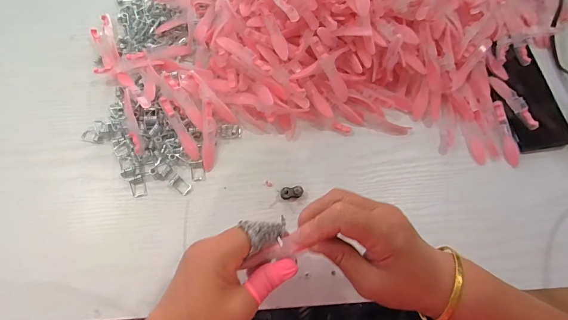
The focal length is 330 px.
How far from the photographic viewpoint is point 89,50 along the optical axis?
1.410ft

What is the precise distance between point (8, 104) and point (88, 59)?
0.345 feet

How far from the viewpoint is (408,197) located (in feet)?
1.23

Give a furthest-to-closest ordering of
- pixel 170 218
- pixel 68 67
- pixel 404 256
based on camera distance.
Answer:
1. pixel 68 67
2. pixel 170 218
3. pixel 404 256

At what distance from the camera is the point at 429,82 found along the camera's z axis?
390 millimetres

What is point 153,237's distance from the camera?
34.1 cm

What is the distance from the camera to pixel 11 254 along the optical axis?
337mm

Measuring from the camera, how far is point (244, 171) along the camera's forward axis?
374mm

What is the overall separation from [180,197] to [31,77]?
258mm

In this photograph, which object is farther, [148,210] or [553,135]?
[553,135]

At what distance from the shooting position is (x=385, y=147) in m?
0.40

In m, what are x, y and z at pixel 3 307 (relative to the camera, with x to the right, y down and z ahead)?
(-0.265, 0.139, 0.314)

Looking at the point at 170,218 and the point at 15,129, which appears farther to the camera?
the point at 15,129

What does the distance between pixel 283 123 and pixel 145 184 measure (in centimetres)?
16.8

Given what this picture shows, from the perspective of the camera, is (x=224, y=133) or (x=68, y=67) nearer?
(x=224, y=133)

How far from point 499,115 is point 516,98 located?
0.03 meters

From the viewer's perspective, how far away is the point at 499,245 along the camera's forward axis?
359mm

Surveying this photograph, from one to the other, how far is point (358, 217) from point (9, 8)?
0.56 meters

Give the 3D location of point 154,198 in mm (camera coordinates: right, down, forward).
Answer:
(-139, 41, 357)

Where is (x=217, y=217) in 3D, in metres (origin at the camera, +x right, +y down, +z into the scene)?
(-0.070, 0.061, 0.352)

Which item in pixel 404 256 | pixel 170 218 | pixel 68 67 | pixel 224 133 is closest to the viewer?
pixel 404 256

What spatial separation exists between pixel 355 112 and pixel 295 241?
0.20 m

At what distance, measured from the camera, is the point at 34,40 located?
1.448ft
